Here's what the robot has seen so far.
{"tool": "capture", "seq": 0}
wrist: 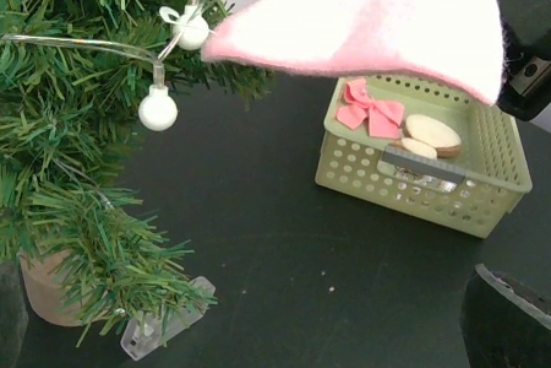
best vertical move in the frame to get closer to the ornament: up
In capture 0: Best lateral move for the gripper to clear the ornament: right.
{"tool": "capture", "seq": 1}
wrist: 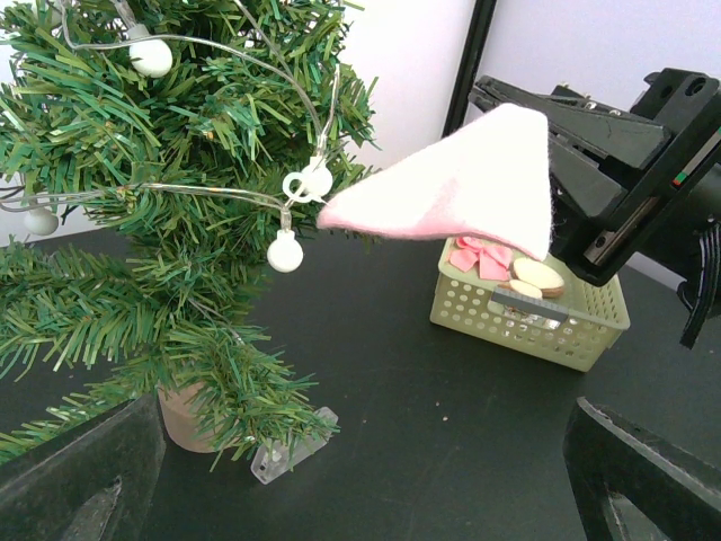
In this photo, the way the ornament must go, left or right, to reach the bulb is right.
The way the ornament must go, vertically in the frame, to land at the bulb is down.
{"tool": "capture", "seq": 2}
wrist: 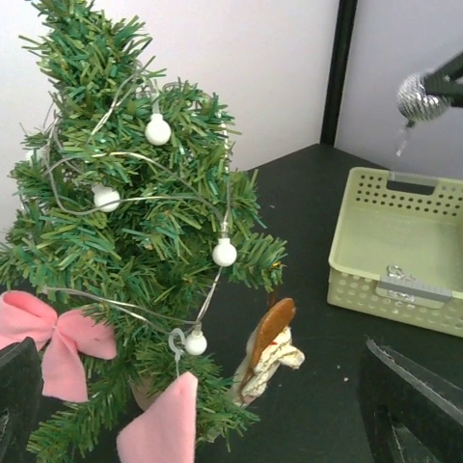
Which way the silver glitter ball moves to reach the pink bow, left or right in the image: left.
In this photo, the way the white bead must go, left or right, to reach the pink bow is left.
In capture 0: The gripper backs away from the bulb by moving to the right.
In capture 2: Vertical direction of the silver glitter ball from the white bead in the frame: up
